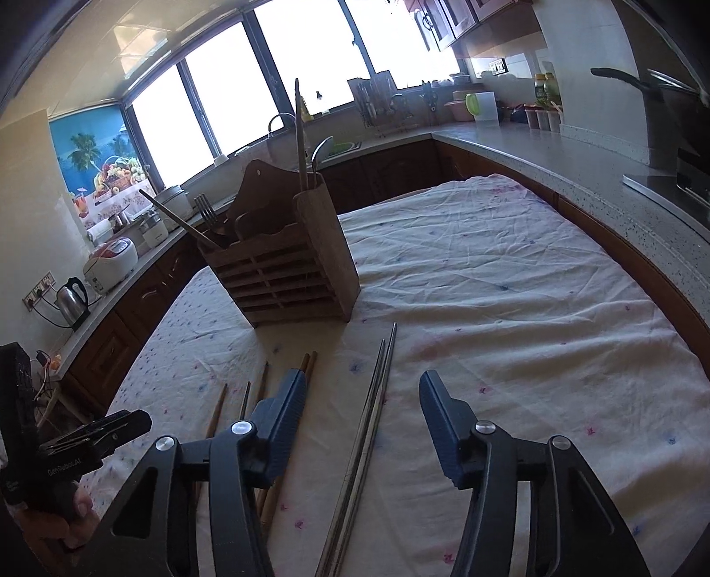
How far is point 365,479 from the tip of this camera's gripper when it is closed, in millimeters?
83

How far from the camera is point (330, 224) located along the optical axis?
0.267 m

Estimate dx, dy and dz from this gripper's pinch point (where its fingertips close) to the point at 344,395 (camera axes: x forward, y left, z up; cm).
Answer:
(8.7, 1.5, -3.8)

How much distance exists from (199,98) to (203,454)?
8.143 ft

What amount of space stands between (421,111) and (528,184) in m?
1.252

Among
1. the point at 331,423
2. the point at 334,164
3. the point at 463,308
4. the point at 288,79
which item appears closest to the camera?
the point at 331,423

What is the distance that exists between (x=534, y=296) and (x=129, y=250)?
1542mm

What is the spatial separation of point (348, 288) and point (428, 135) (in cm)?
111.5

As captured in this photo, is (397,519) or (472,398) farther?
(472,398)

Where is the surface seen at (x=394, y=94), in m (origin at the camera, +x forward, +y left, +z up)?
(1.185, -0.188, 1.168)

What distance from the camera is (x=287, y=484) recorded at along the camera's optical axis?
6.47 inches

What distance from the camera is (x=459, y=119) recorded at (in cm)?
126.2

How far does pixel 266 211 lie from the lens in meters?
0.272

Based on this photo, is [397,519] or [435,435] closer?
[435,435]

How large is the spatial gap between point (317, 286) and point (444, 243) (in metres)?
0.181

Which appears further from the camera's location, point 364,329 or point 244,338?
point 244,338

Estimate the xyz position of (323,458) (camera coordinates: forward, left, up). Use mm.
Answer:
(176, 27, -112)

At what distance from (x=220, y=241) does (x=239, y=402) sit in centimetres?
18.3

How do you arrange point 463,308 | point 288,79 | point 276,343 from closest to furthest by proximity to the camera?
point 463,308
point 276,343
point 288,79

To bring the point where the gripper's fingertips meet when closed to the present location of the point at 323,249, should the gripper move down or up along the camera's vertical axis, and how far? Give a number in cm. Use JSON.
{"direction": "up", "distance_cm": 8.9}

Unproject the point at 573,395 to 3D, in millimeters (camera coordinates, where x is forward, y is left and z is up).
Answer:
(142, -150, -64)

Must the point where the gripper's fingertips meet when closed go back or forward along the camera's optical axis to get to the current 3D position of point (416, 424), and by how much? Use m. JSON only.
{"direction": "forward", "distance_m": 0.047}

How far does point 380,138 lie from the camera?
1.324 metres

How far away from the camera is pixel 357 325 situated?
0.915 feet

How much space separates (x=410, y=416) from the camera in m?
0.183

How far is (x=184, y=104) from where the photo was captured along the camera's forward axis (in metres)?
1.406

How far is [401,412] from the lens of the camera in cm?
18.8
